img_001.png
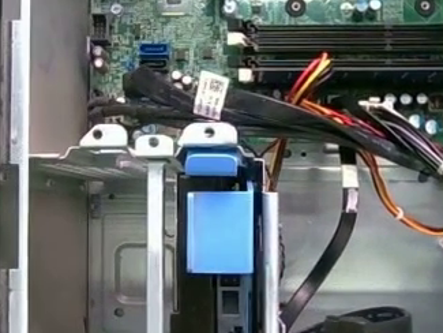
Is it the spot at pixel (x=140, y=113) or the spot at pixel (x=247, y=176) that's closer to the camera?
I'd say the spot at pixel (x=247, y=176).
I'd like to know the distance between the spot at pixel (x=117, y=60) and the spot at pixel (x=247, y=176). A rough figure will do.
Roughly 164 mm.
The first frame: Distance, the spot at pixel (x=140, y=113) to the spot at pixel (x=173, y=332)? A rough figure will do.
That's roughly 122 mm.
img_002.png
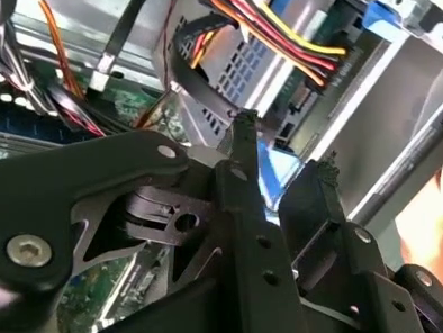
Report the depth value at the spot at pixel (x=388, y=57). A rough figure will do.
Around 196 mm.
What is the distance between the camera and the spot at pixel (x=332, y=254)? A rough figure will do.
I'd estimate 115 mm.
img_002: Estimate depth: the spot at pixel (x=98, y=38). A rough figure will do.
I'd say 306 mm.
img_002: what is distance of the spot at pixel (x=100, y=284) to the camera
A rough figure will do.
358 mm, roughly.
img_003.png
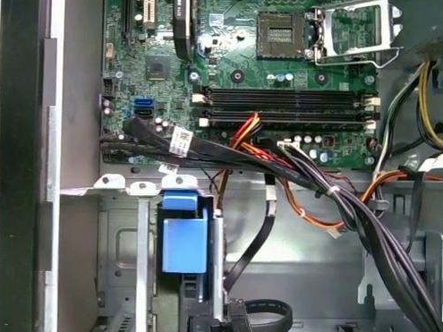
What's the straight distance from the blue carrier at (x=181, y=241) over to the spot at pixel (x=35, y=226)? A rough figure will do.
I'd say 67 mm.
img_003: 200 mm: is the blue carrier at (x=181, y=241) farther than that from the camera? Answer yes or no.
no
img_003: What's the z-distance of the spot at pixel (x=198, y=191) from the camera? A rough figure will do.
Roughly 176 mm from the viewpoint.
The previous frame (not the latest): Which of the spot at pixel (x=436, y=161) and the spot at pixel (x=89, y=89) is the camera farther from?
The spot at pixel (x=89, y=89).
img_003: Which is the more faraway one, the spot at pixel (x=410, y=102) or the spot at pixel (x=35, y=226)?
That would be the spot at pixel (x=410, y=102).
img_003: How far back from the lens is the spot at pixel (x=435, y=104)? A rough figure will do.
It's roughly 341 mm from the lens.
